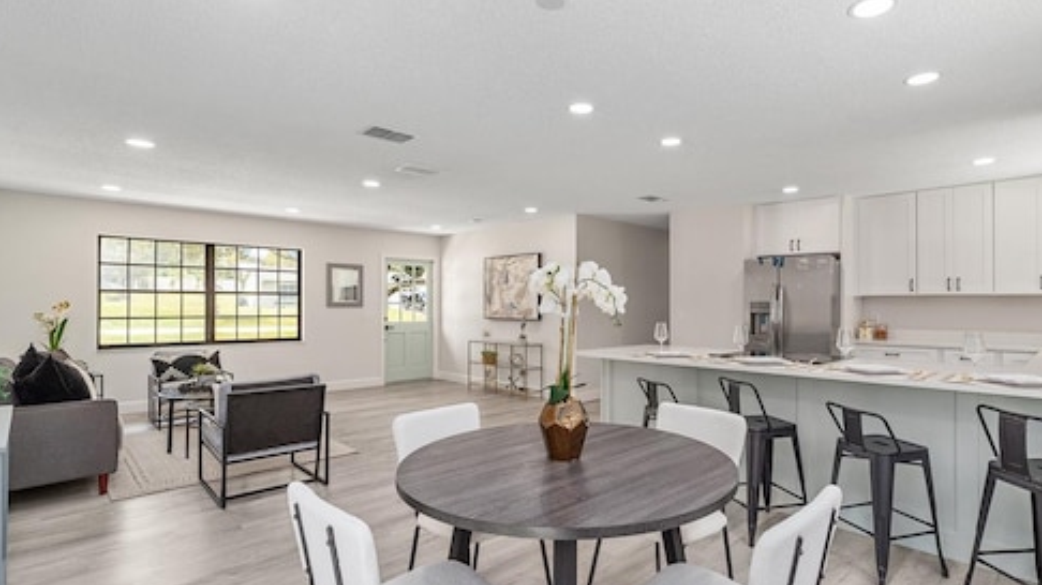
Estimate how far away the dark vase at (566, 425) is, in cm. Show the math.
Edges: (568, 397), (568, 461)
Real span ~ 21.3 cm
Apparent span = 461 - 397 = 64 px
Focal length ~ 590 px
Distance = focal length * real span / apparent span = 590 * 21.3 / 64 = 196.4 cm
